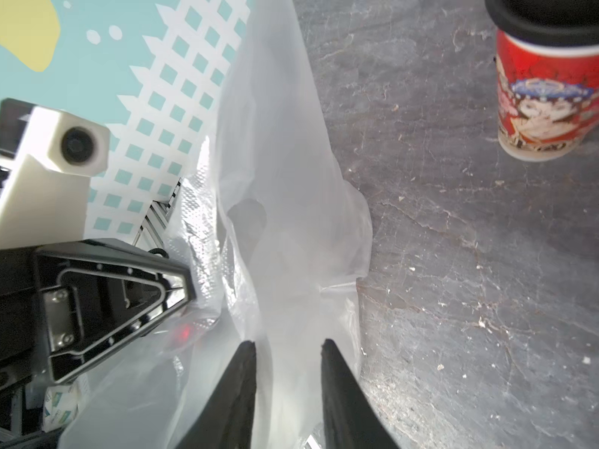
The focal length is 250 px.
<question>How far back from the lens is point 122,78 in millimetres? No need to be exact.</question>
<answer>About 477 mm</answer>
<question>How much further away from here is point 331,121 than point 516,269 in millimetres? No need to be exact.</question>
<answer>About 138 mm</answer>
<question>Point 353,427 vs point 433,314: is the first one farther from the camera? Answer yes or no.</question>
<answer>No</answer>
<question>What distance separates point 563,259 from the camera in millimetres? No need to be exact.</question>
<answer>About 223 mm</answer>
